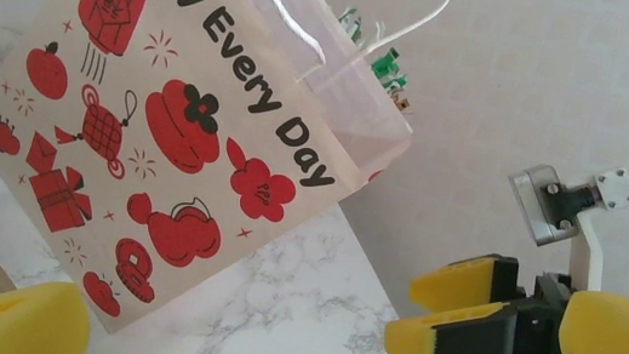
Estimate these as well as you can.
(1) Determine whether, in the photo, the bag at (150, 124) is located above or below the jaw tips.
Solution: above
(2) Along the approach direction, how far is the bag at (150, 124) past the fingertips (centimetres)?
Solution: 19.9 centimetres
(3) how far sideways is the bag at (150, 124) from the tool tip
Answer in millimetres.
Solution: 111 millimetres left
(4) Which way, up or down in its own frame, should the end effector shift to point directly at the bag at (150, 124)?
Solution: down
